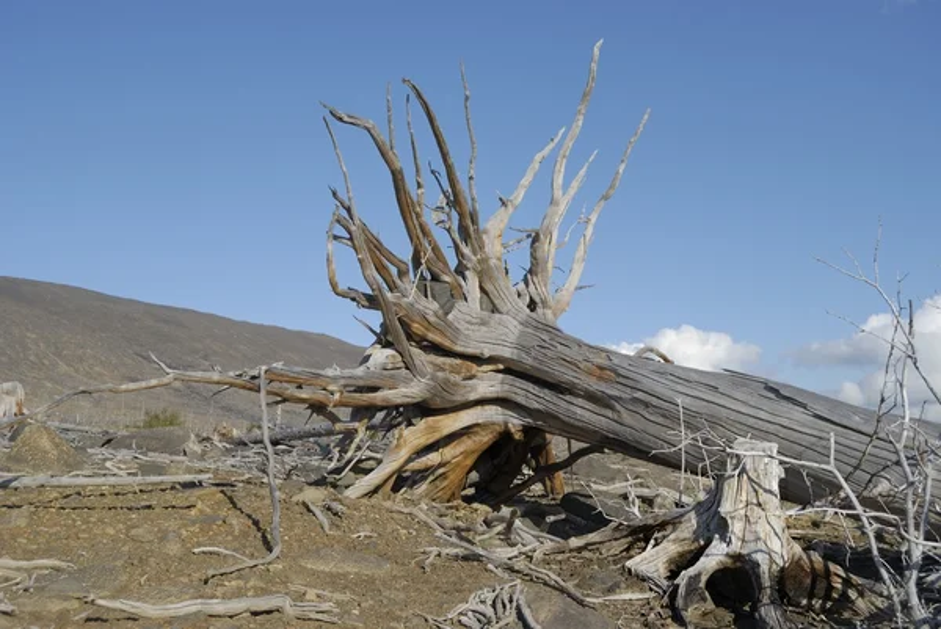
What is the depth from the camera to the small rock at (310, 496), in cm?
693.0
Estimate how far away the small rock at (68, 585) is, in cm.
508.6
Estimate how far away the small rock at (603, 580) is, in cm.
585.9
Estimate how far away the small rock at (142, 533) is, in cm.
587.9
